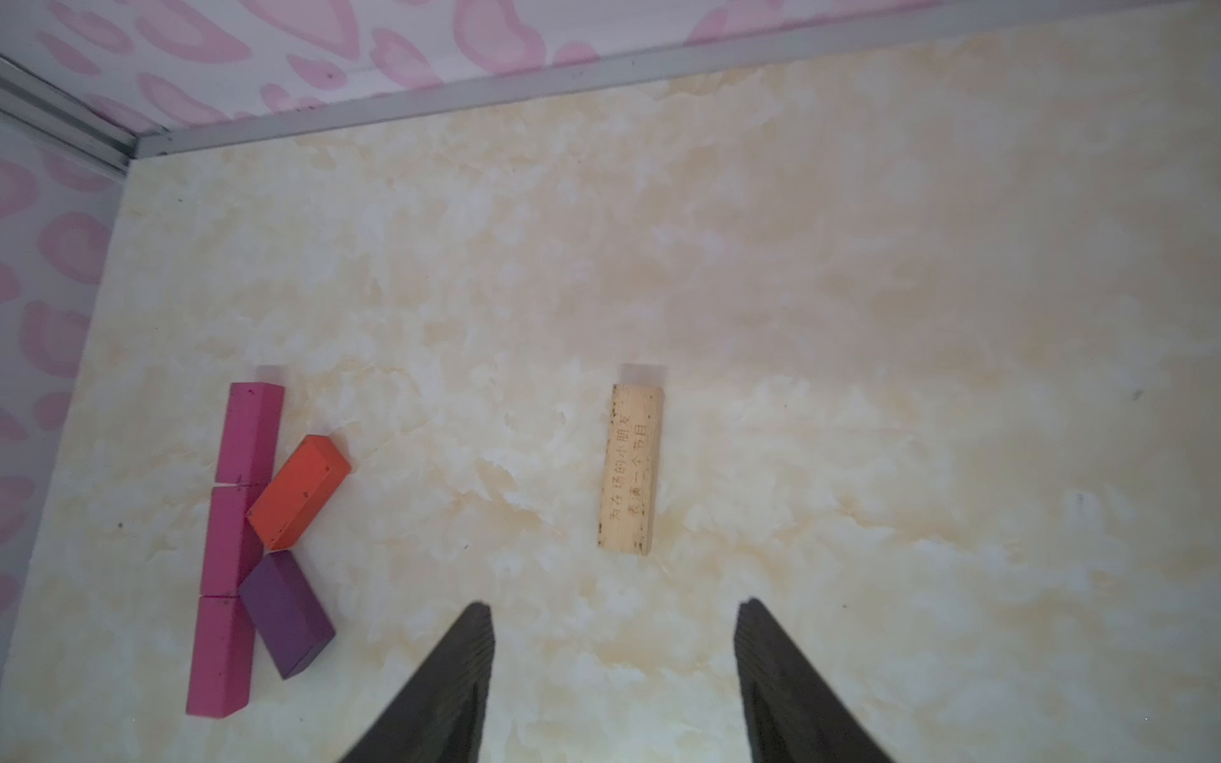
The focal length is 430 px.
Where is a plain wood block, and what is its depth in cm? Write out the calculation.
Position in the image: (631, 470)
Edge pixels: (605, 466), (656, 471)
Apparent size = √((656 - 605)² + (471 - 466)²) = 51 px
Actual size ≈ 2.5 cm
Distance from the camera = focal length · actual size / apparent size = 430 · 2.5 / 51 = 21.1 cm
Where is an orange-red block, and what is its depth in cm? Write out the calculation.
Position in the image: (300, 492)
Edge pixels: (275, 476), (319, 509)
Apparent size = √((319 - 275)² + (509 - 476)²) = 55 px
Actual size ≈ 3.2 cm
Distance from the camera = focal length · actual size / apparent size = 430 · 3.2 / 55 = 25.0 cm
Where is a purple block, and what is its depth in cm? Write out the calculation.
Position in the image: (287, 614)
Edge pixels: (259, 562), (312, 660)
Apparent size = √((312 - 259)² + (660 - 562)²) = 111 px
Actual size ≈ 6.4 cm
Distance from the camera = focal length · actual size / apparent size = 430 · 6.4 / 111 = 24.8 cm
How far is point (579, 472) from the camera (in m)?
0.229
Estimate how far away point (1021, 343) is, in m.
0.189
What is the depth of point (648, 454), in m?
0.208
